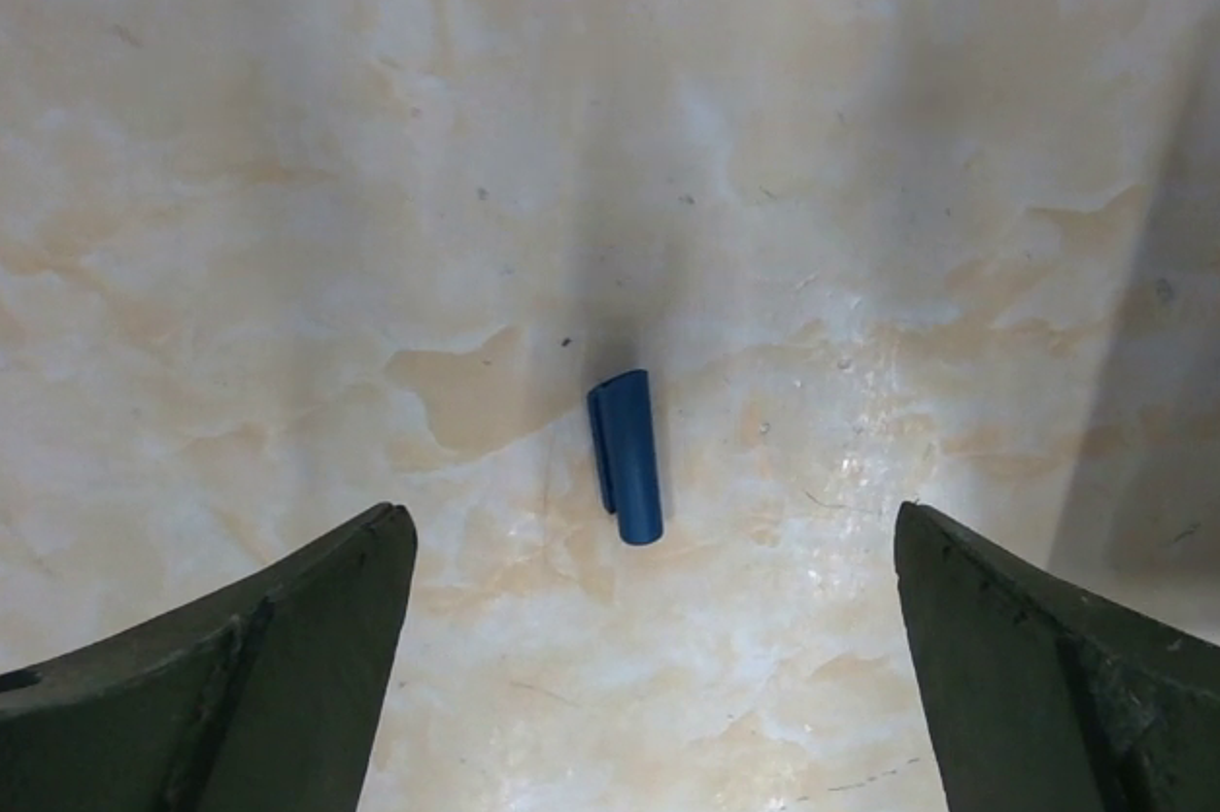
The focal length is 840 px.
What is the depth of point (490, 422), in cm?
19.9
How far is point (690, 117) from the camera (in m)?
0.180
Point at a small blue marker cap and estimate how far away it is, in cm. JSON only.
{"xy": [616, 403], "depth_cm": 19.3}
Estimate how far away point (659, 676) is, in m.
0.225
